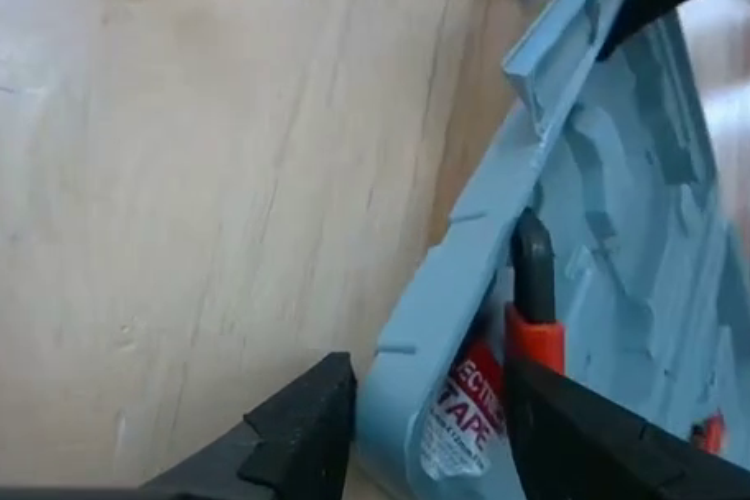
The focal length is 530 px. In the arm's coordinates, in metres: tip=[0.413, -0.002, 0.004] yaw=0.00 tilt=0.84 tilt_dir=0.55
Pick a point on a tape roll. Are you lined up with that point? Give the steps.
Tape roll: pixel (471, 412)
Spot straight below the gripper: (428, 375)
Offset right in the picture ≈ 0.010 m
Offset up in the picture ≈ -0.008 m
Picture right, in the arm's axes = (cos(yaw), sin(yaw)) = (cos(0.00), sin(0.00)) = (1.000, 0.000)
Picture up, in the arm's axes = (-sin(yaw), cos(yaw)) = (0.000, 1.000)
Move = offset right × picture right + offset up × picture up = 0.010 × (1.000, 0.000) + (-0.008) × (0.000, 1.000) = (0.010, -0.008) m
Target = tip + move = (0.413, -0.002) + (0.010, -0.008) = (0.423, -0.010) m
Length of the move = √(0.010² + (-0.008)²) = 0.013 m
Lined up (within 0.02 m)? 0.013 < 0.02, so yes
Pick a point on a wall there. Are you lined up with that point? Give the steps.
Wall there: pixel (400, 390)
Spot straight below the gripper: (428, 375)
Offset right in the picture ≈ -0.016 m
Offset up in the picture ≈ 0.000 m
Picture right, in the arm's axes = (cos(yaw), sin(yaw)) = (cos(0.00), sin(0.00)) = (1.000, 0.000)
Picture up, in the arm's axes = (-sin(yaw), cos(yaw)) = (0.000, 1.000)
Move = offset right × picture right + offset up × picture up = -0.016 × (1.000, 0.000) + 0.000 × (0.000, 1.000) = (-0.016, 0.000) m
Target = tip + move = (0.413, -0.002) + (-0.016, 0.000) = (0.397, -0.002) m
Length of the move = √((-0.016)² + 0.000²) = 0.016 m
Lined up (within 0.02 m)? 0.016 < 0.02, so yes
